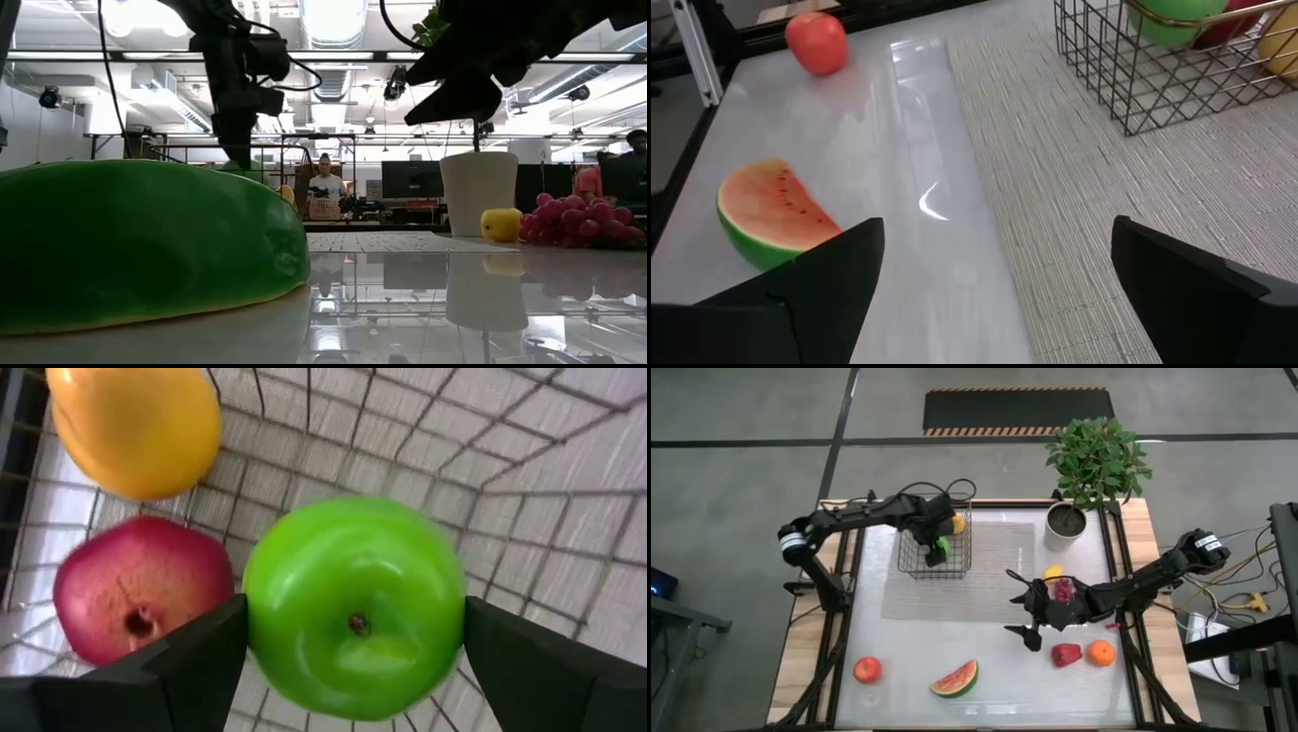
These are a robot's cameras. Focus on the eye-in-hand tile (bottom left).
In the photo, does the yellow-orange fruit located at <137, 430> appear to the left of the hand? Yes
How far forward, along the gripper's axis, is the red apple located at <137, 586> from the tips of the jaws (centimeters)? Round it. Approximately 2 centimeters.
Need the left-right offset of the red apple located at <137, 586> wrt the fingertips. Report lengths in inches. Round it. From here, 3 inches left.
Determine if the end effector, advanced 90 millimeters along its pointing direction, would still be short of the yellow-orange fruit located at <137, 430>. No
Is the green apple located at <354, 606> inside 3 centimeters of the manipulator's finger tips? Yes
